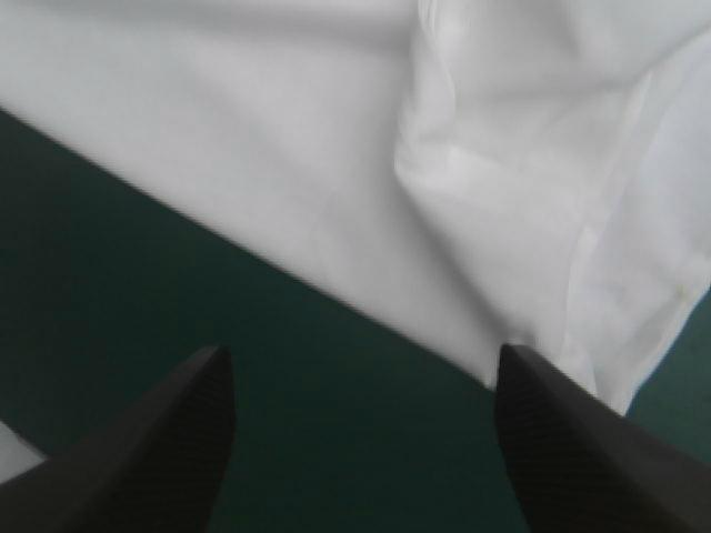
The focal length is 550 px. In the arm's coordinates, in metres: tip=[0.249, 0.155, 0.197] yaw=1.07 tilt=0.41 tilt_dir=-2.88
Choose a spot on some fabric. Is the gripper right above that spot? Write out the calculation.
Fabric: pixel (480, 169)
Where the gripper would land: (434, 302)
Gap right in the picture ≈ 0.018 m
Gap up in the picture ≈ 0.055 m
Picture right, in the arm's axes = (cos(yaw), sin(yaw)) = (cos(1.07), sin(1.07)) = (0.480, 0.877)
Picture up, in the arm's axes = (-sin(yaw), cos(yaw)) = (-0.877, 0.480)
Move = gap right × picture right + gap up × picture up = 0.018 × (0.480, 0.877) + 0.055 × (-0.877, 0.480) = (-0.040, 0.042) m
Goal = tip + move = (0.249, 0.155) + (-0.040, 0.042) = (0.209, 0.197) m
Distance to move = √((-0.040)² + 0.042²) = 0.058 m
Lined up (within 0.02 m)? 0.058 ≥ 0.02, so no
